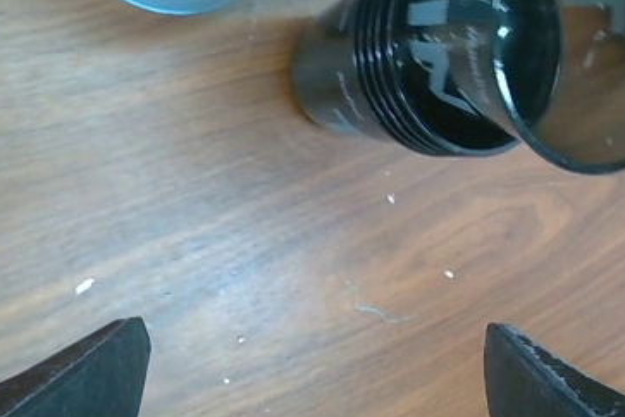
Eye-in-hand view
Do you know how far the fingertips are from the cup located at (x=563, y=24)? 16.8cm.
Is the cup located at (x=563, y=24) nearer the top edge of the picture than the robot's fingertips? Yes.
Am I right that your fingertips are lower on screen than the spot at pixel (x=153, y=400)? No.
